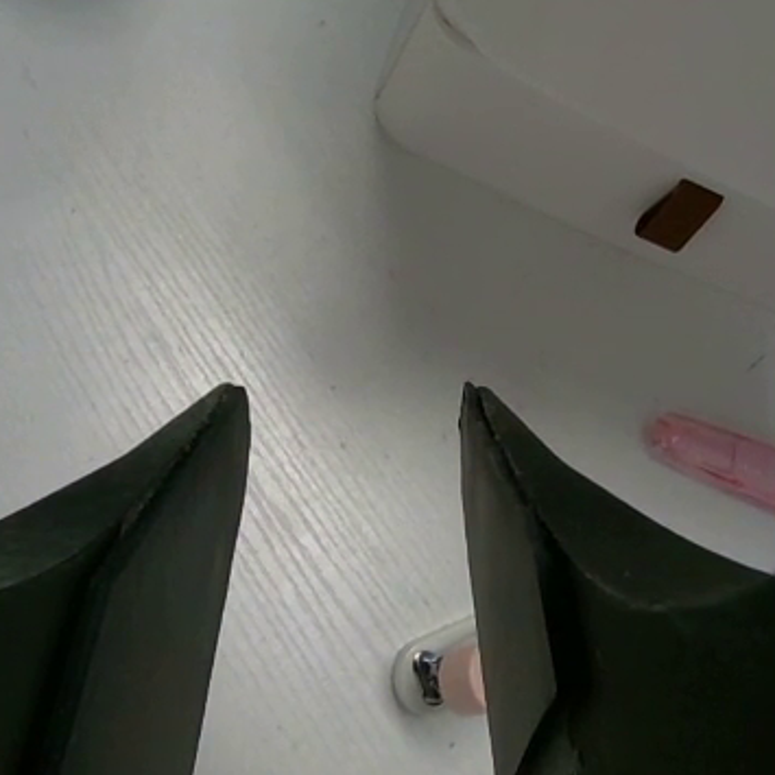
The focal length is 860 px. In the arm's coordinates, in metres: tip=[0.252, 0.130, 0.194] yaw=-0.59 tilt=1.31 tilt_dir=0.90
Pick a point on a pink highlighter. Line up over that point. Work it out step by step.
Pink highlighter: pixel (754, 472)
Spot straight below the gripper: (215, 545)
Error right in the image: about 0.229 m
Error up in the image: about 0.041 m
Image right, in the arm's axes = (cos(yaw), sin(yaw)) = (cos(-0.59), sin(-0.59)) = (0.831, -0.556)
Image up, in the arm's axes = (-sin(yaw), cos(yaw)) = (0.556, 0.831)
Move = error right * image right + error up * image up = 0.229 * (0.831, -0.556) + 0.041 * (0.556, 0.831) = (0.213, -0.093) m
New position = tip + move = (0.252, 0.130) + (0.213, -0.093) = (0.465, 0.037) m
Distance to move = sqrt(0.213^2 + (-0.093)^2) = 0.232 m
Lined up before the move (within 0.02 m)? 0.232 >= 0.02, so no
